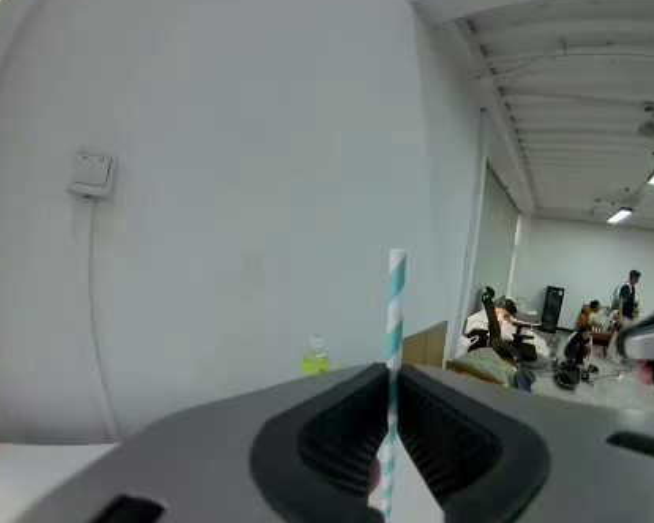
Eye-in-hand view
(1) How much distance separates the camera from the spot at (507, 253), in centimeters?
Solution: 368.4 cm from the camera.
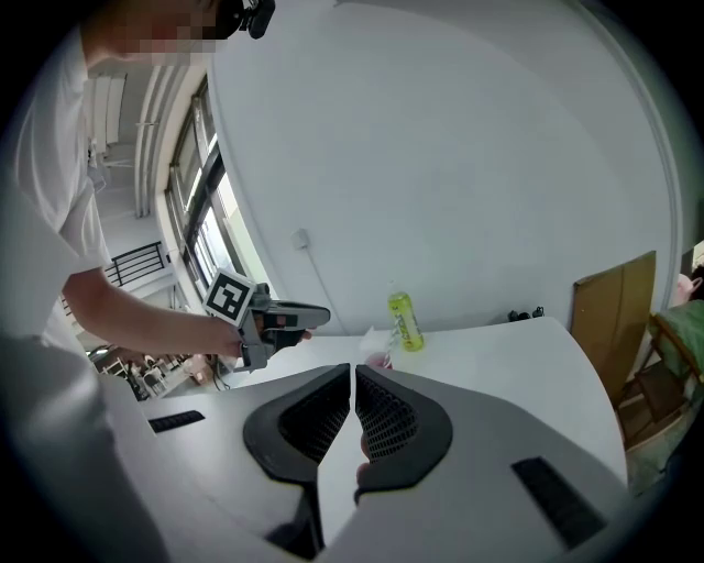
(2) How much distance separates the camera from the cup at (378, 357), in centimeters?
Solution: 40.9 cm from the camera.
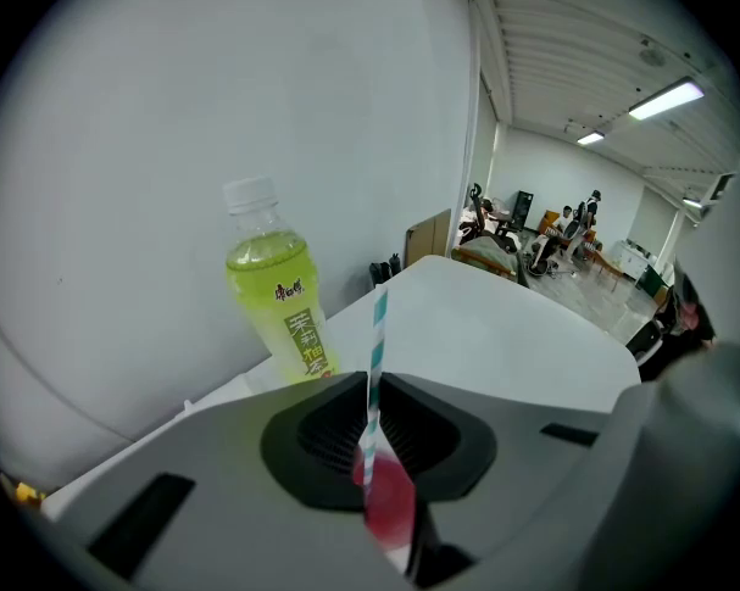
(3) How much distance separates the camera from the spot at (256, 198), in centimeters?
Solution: 9.3 cm from the camera.
